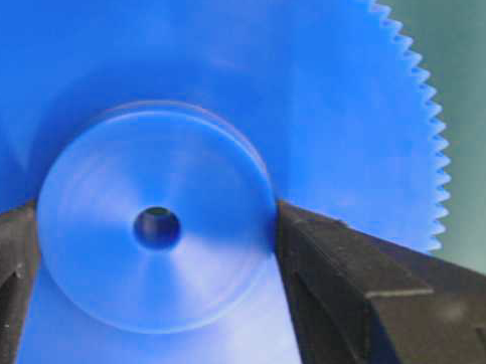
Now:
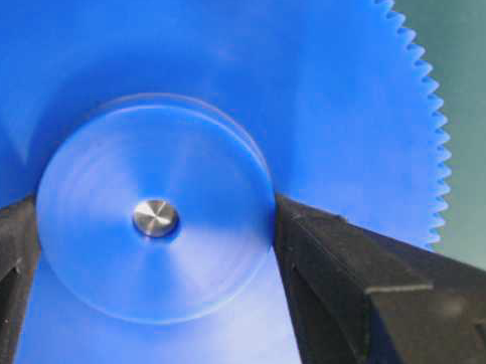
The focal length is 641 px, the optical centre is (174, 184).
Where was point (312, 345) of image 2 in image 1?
on the gripper
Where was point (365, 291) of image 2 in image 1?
on the gripper
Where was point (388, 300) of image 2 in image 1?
on the gripper
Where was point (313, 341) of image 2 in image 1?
on the gripper
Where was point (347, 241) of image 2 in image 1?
on the gripper
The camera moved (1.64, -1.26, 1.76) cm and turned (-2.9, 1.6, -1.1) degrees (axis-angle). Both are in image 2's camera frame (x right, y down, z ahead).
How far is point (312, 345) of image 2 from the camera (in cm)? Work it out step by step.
Same point in image 1: it moves with the camera, so can't triangulate
Estimated depth ≈ 13.3 cm
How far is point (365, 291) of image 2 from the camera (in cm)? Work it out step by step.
Same point in image 1: it moves with the camera, so can't triangulate
Estimated depth ≈ 9.9 cm
